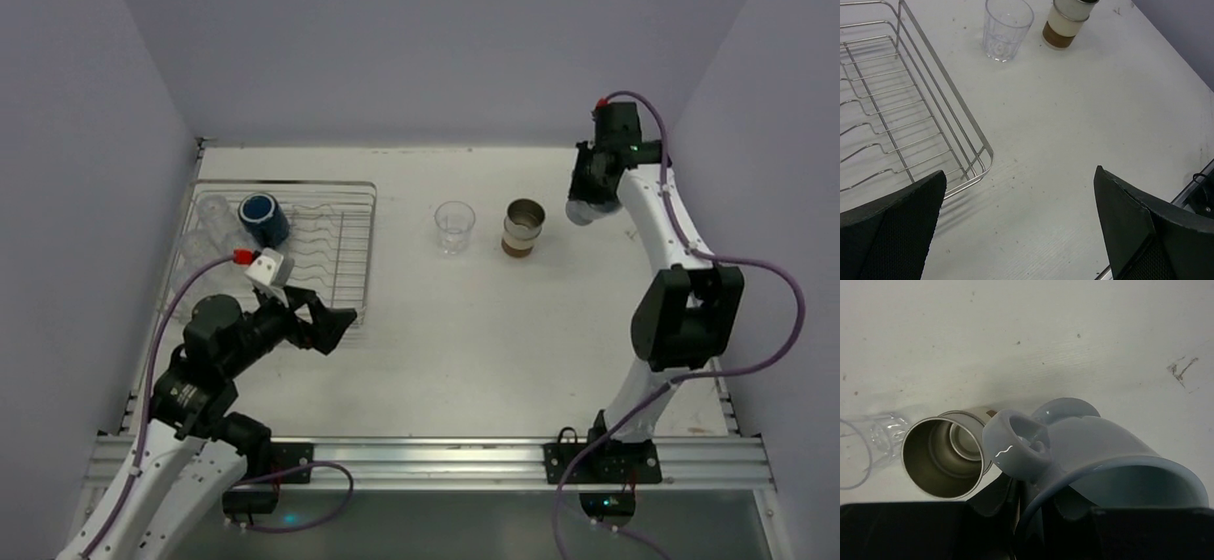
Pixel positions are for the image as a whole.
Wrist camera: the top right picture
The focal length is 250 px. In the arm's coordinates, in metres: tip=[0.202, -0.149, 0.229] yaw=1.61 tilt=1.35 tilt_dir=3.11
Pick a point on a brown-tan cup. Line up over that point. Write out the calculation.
Brown-tan cup: at (1071, 18)
Spot straight below the gripper: (976, 238)
Offset right in the image ≈ 0.123 m
Offset up in the image ≈ 0.381 m
Image right, in the arm's axes = (cos(yaw), sin(yaw)) = (cos(1.61), sin(1.61)) = (-0.039, 0.999)
Image up, in the arm's axes = (-sin(yaw), cos(yaw)) = (-0.999, -0.039)
Move = offset right × image right + offset up × image up = 0.123 × (-0.039, 0.999) + 0.381 × (-0.999, -0.039) = (-0.385, 0.108) m
Target = tip + move = (0.202, -0.149) + (-0.385, 0.108) = (-0.183, -0.041) m
Length of the move = √((-0.385)² + 0.108²) = 0.400 m
Lined up before the move (within 0.02 m)? 0.400 ≥ 0.02, so no
